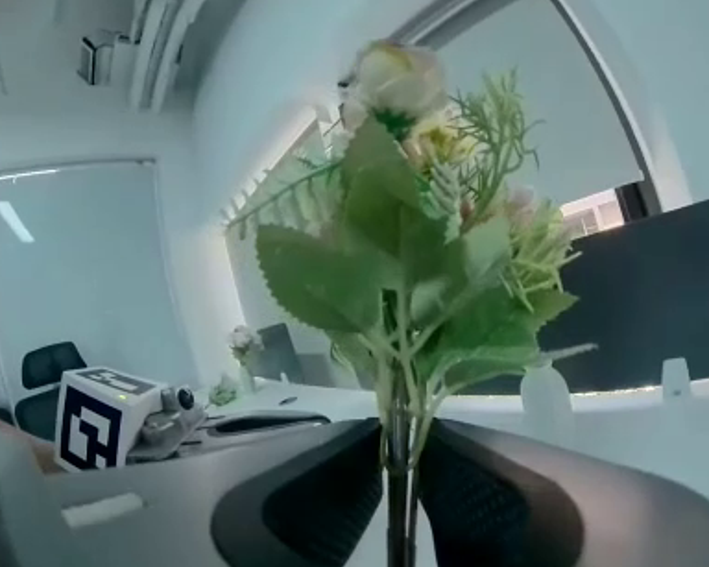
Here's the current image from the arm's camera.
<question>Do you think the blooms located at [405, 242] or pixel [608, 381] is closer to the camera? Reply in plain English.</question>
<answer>That would be the blooms located at [405, 242].</answer>
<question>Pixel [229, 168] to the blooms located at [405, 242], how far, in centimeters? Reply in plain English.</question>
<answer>I'd say 152.6 cm.</answer>
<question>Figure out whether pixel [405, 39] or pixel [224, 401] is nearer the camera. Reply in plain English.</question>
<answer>Looks like pixel [405, 39].</answer>
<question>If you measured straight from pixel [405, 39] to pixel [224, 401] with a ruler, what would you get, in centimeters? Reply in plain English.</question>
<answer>roughly 145.3 cm</answer>
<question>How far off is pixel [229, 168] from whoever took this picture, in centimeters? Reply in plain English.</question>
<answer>Maybe 134.6 cm.</answer>
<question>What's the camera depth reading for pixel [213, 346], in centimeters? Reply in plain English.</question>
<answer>Looks like 178.6 cm.</answer>
